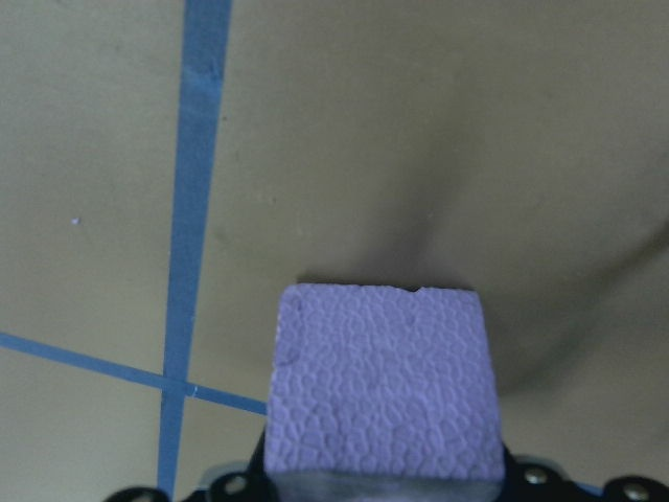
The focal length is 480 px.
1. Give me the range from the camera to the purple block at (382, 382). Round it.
The depth is 13 centimetres.
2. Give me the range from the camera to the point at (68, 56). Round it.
The depth is 13 centimetres.
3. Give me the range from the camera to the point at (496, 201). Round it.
The depth is 15 centimetres.
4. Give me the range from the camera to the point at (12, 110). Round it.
The depth is 15 centimetres.
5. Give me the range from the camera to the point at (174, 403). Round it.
The depth is 24 centimetres.
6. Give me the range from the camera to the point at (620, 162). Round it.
The depth is 13 centimetres.
